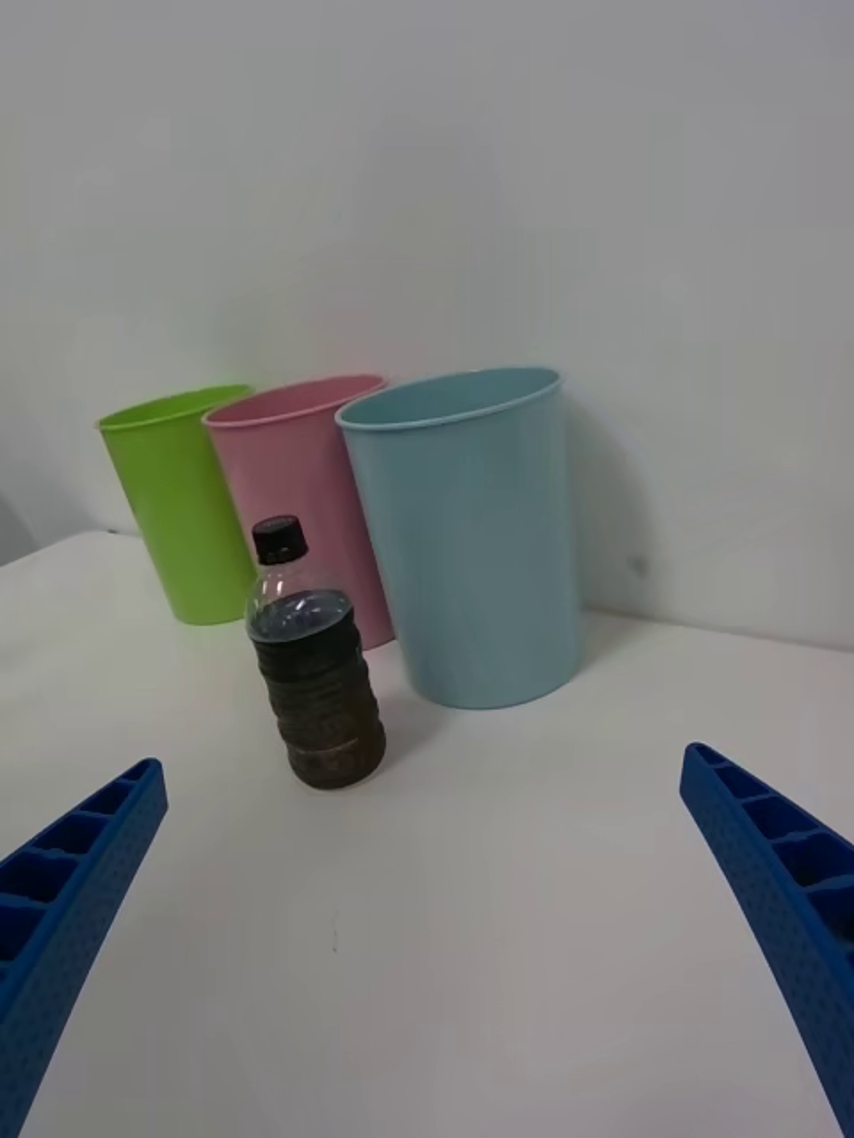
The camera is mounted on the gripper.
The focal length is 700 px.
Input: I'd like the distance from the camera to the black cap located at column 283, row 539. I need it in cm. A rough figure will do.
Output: 42 cm
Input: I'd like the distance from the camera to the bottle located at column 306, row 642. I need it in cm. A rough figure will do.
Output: 42 cm
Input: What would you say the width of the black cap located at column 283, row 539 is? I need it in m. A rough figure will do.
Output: 0.03 m
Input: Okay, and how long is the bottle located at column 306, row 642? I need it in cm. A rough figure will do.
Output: 18 cm
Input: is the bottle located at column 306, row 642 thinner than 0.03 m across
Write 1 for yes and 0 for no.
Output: 0
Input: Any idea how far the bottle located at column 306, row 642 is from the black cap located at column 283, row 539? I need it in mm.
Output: 64 mm
